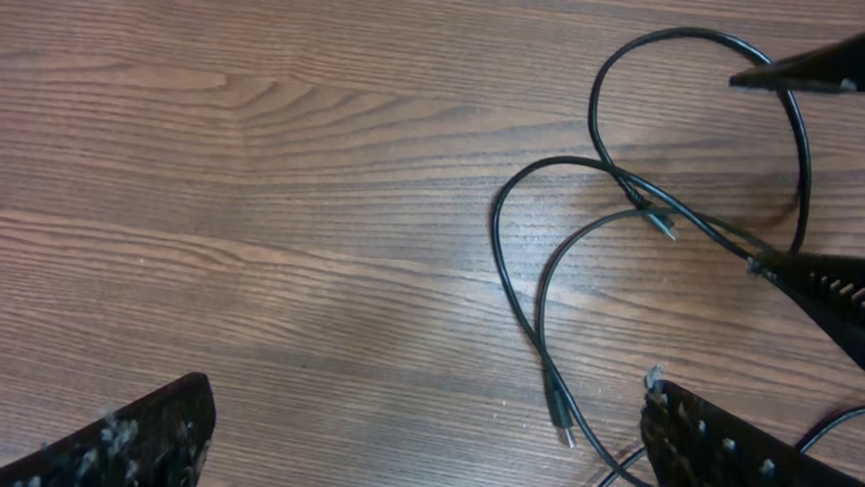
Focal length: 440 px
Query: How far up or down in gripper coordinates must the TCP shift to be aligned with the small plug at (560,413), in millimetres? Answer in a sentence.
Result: In the gripper frame, the vertical correction needed to align with the small plug at (560,413) is 157mm down.
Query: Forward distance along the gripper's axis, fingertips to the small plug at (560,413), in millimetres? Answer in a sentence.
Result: The forward offset of the small plug at (560,413) from the gripper's fingertips along the gripper's pointing direction is 142mm.
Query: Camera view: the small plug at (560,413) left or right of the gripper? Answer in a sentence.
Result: To grasp the small plug at (560,413), the jaws have to slide right.
